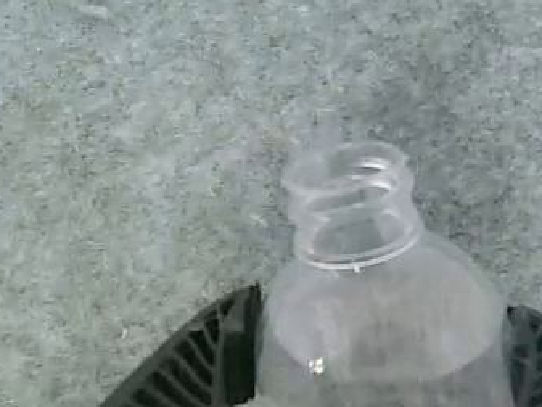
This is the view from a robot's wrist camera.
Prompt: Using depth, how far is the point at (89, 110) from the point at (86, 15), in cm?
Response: 4.3 centimetres.

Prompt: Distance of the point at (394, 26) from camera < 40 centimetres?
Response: Yes.

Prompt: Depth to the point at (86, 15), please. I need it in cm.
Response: 29.6 centimetres.

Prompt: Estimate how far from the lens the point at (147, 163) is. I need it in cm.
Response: 26.7 centimetres.

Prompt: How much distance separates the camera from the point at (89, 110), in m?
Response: 0.278 metres.

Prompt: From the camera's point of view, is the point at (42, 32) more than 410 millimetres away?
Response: No.

